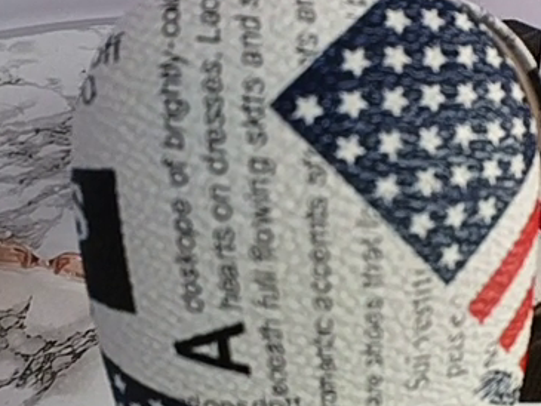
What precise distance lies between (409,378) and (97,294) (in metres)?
0.039

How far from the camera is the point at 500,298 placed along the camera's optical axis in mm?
54

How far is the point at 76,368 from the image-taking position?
28.6 centimetres

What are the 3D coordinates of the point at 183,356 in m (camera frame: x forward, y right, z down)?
(0.056, -0.010, 0.018)

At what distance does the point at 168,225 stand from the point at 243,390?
0.068 ft

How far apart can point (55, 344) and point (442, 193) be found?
0.299 metres

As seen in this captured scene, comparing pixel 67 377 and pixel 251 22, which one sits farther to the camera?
pixel 67 377

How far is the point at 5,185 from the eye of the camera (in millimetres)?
344

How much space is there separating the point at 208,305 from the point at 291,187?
1.6 centimetres

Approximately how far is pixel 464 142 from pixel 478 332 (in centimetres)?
2.3

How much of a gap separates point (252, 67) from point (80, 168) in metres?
0.023

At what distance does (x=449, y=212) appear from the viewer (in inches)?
2.02

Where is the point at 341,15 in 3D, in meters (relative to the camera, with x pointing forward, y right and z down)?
(0.048, 0.007, -0.019)

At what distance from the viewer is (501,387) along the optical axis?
0.188 ft

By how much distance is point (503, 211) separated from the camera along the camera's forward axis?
0.171 ft

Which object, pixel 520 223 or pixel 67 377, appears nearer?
pixel 520 223

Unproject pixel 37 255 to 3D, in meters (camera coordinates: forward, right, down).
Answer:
(0.322, -0.162, 0.034)

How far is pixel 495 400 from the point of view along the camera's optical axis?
5.7 cm

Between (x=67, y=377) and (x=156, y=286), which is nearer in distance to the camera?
(x=156, y=286)

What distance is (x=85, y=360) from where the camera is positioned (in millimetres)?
292

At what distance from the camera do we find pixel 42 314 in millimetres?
298
